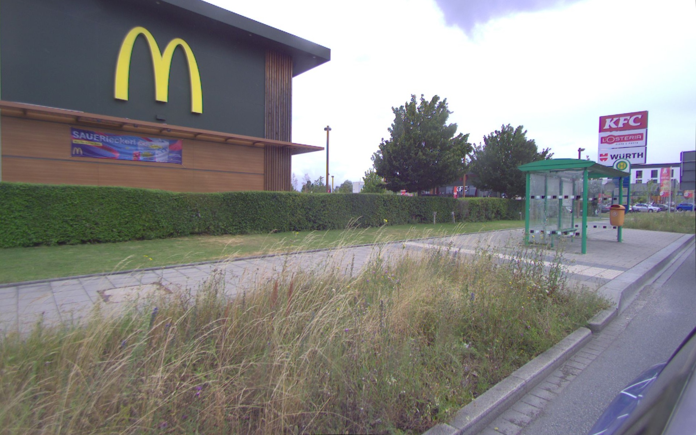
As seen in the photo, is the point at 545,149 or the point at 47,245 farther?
the point at 545,149

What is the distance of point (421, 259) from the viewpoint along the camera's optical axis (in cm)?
584

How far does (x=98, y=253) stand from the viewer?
25.0ft

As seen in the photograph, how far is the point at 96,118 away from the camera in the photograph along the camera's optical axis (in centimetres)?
1351

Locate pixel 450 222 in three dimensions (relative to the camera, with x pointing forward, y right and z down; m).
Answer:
(17.87, 5.30, 0.45)

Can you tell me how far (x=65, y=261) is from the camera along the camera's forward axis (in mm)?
6707

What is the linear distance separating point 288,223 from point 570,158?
887 centimetres

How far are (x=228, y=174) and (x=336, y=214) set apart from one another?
259 inches

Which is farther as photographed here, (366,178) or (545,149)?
(366,178)

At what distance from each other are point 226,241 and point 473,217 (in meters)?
15.7

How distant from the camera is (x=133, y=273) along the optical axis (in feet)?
19.9

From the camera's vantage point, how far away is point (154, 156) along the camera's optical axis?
15.3 meters

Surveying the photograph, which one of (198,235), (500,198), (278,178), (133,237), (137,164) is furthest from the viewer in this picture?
(500,198)

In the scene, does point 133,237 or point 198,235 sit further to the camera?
point 198,235

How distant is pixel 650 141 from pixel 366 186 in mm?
67648

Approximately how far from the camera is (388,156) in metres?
18.0

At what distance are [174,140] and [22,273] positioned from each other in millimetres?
11095

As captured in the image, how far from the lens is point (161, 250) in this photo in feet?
27.0

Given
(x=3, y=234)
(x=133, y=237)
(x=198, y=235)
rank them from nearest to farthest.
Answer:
1. (x=3, y=234)
2. (x=133, y=237)
3. (x=198, y=235)

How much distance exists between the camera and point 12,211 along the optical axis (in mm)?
8065

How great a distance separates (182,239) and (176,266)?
3581mm

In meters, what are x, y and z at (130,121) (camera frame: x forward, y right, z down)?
(13.88, -8.20, -3.39)

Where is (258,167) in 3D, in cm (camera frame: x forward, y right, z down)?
(1852, -438, -229)
